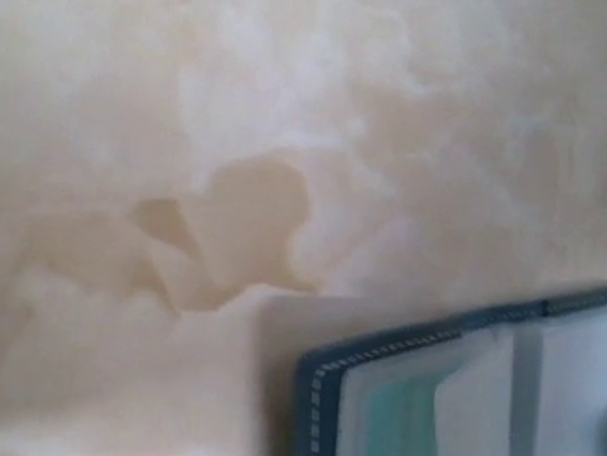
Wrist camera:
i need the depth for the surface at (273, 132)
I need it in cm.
The camera is 13.9 centimetres from the surface at (273, 132).
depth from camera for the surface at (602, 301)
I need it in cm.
It's about 23.3 centimetres away.
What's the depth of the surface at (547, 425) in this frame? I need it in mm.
Around 206 millimetres.
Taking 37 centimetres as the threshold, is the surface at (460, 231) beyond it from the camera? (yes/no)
no
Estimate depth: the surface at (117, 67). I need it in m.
0.115 metres.
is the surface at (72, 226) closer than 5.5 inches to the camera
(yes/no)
yes
